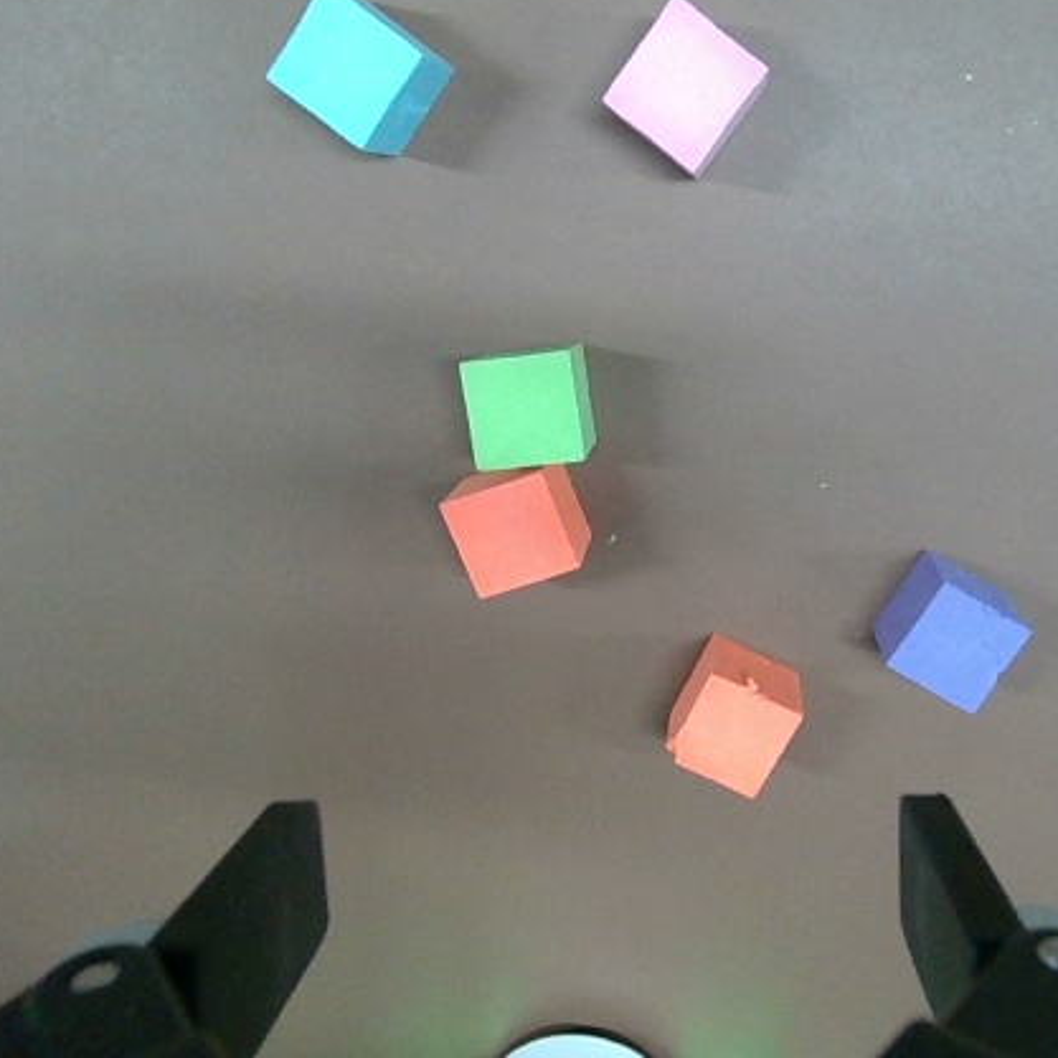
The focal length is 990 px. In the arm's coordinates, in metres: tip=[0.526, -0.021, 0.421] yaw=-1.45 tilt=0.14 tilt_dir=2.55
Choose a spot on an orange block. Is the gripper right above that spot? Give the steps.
Orange block: at (516, 523)
Going straight down, the gripper lands at: (718, 395)
Gap right in the image: about -0.108 m
Gap up in the image: about -0.061 m
Image right, in the arm's axes = (cos(yaw), sin(yaw)) = (cos(-1.45), sin(-1.45)) = (0.121, -0.993)
Image up, in the arm's axes = (-sin(yaw), cos(yaw)) = (0.993, 0.121)
Move = gap right * image right + gap up * image up = -0.108 * (0.121, -0.993) + (-0.061) * (0.993, 0.121) = (-0.074, 0.100) m
Goal = tip + move = (0.526, -0.021) + (-0.074, 0.100) = (0.452, 0.079) m
Length of the move = sqrt((-0.074)^2 + 0.100^2) = 0.124 m
Lined up (within 0.02 m)? 0.124 >= 0.02, so no
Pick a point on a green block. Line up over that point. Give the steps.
Green block: at (529, 404)
Going straight down, the gripper lands at: (718, 395)
Gap right in the image: about -0.098 m
Gap up in the image: about 0.005 m
Image right, in the arm's axes = (cos(yaw), sin(yaw)) = (cos(-1.45), sin(-1.45)) = (0.121, -0.993)
Image up, in the arm's axes = (-sin(yaw), cos(yaw)) = (0.993, 0.121)
Move = gap right * image right + gap up * image up = -0.098 * (0.121, -0.993) + 0.005 * (0.993, 0.121) = (-0.007, 0.098) m
Goal = tip + move = (0.526, -0.021) + (-0.007, 0.098) = (0.519, 0.077) m
Length of the move = sqrt((-0.007)^2 + 0.098^2) = 0.098 m
Lined up before moving (within 0.02 m)? 0.098 >= 0.02, so no
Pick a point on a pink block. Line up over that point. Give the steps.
Pink block: at (686, 82)
Going straight down, the gripper lands at: (718, 395)
Gap right in the image: about -0.014 m
Gap up in the image: about 0.166 m
Image right, in the arm's axes = (cos(yaw), sin(yaw)) = (cos(-1.45), sin(-1.45)) = (0.121, -0.993)
Image up, in the arm's axes = (-sin(yaw), cos(yaw)) = (0.993, 0.121)
Move = gap right * image right + gap up * image up = -0.014 * (0.121, -0.993) + 0.166 * (0.993, 0.121) = (0.163, 0.034) m
Goal = tip + move = (0.526, -0.021) + (0.163, 0.034) = (0.689, 0.013) m
Length of the move = sqrt(0.163^2 + 0.034^2) = 0.167 m
Lined up before moving (within 0.02 m)? 0.167 >= 0.02, so no
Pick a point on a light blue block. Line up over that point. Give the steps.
Light blue block: at (348, 62)
Going straight down, the gripper lands at: (718, 395)
Gap right in the image: about -0.183 m
Gap up in the image: about 0.178 m
Image right, in the arm's axes = (cos(yaw), sin(yaw)) = (cos(-1.45), sin(-1.45)) = (0.121, -0.993)
Image up, in the arm's axes = (-sin(yaw), cos(yaw)) = (0.993, 0.121)
Move = gap right * image right + gap up * image up = -0.183 * (0.121, -0.993) + 0.178 * (0.993, 0.121) = (0.155, 0.203) m
Goal = tip + move = (0.526, -0.021) + (0.155, 0.203) = (0.681, 0.182) m
Length of the move = sqrt(0.155^2 + 0.203^2) = 0.255 m
Lined up before moving (within 0.02 m)? 0.255 >= 0.02, so no
